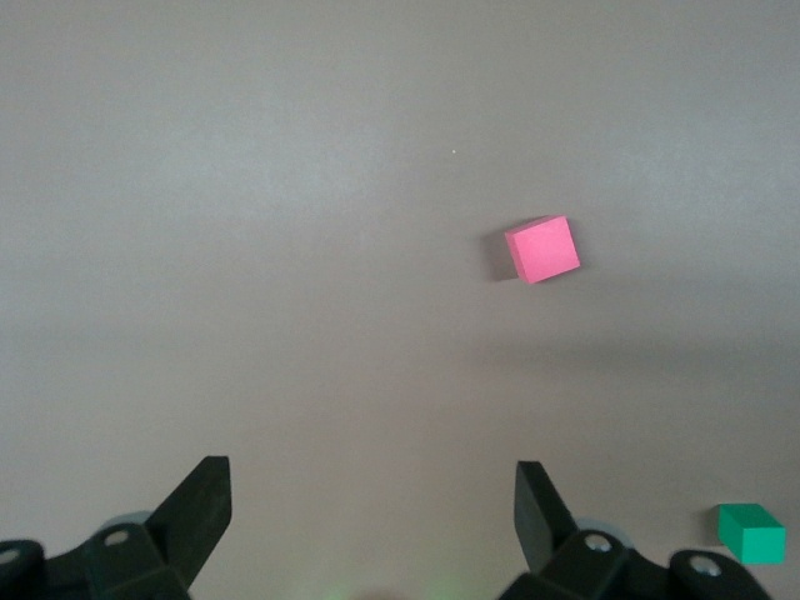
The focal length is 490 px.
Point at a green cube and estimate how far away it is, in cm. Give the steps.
Location: (751, 531)
Opposite edges: (752, 504), (752, 563)
Size in the image = 563 - 504 = 59 px
Actual size: about 7.0 cm
Depth = focal length * actual size / size in the image = 490 * 7.0 / 59 = 58.1 cm
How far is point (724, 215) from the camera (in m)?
0.569
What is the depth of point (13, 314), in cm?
64.2
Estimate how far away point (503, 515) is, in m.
0.656
